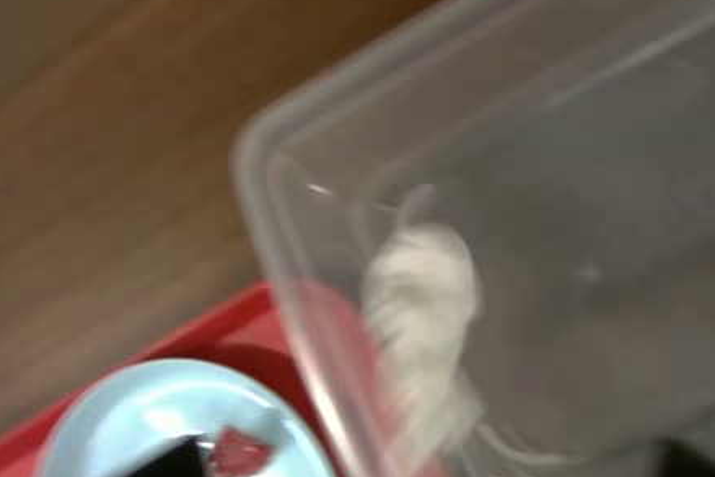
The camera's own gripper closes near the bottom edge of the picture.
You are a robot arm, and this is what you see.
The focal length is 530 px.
measured fingertip distance to the tub seen at (649,220):
19 centimeters.
end effector to the white scrap seen at (422,303) axial:
16 centimeters.
